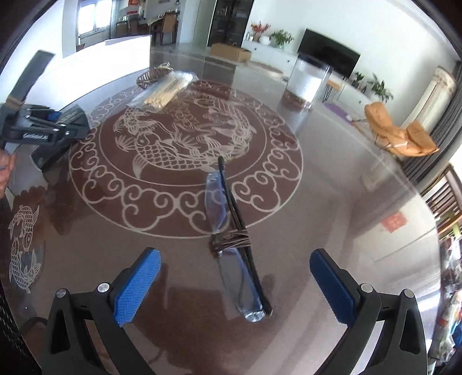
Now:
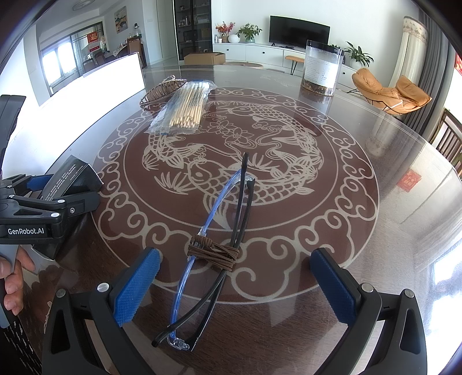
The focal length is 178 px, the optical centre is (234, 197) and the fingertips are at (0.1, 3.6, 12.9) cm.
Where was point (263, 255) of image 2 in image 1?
[150, 200]
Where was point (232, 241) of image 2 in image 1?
[136, 186]
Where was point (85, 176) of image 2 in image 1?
[81, 119]
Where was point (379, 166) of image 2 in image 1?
[312, 174]
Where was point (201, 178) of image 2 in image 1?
[142, 143]
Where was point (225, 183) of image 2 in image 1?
[154, 150]
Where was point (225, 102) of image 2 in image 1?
[197, 93]
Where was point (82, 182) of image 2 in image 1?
[79, 122]
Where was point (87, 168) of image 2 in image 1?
[84, 114]
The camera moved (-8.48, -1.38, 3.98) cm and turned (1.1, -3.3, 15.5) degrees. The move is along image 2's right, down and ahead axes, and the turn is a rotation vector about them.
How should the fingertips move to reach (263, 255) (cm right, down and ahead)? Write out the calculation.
In image 1: (150, 200)
Lens distortion: too large to triangulate
Depth by eye ≈ 11.5 cm
Right of the camera ≈ 2.0 cm
Down from the camera ≈ 3.9 cm
Offset = (right, down, depth) − fingertips = (2.0, 3.9, 11.5) − (0.1, 3.6, 12.9) = (1.9, 0.3, -1.4) cm
Between the fingers? yes
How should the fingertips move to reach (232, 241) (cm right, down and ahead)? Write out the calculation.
In image 1: (136, 186)
Lens distortion: too large to triangulate
Depth by eye ≈ 12.0 cm
Right of the camera = (x − centre x) × depth ÷ focal length = (232 − 234) × 12.0 ÷ 178 = -0.1 cm
Down from the camera = (y − centre y) × depth ÷ focal length = (241 − 197) × 12.0 ÷ 178 = 3.0 cm
Offset = (right, down, depth) − fingertips = (-0.1, 3.0, 12.0) − (0.1, 3.6, 12.9) = (-0.2, -0.6, -0.9) cm
Between the fingers? yes
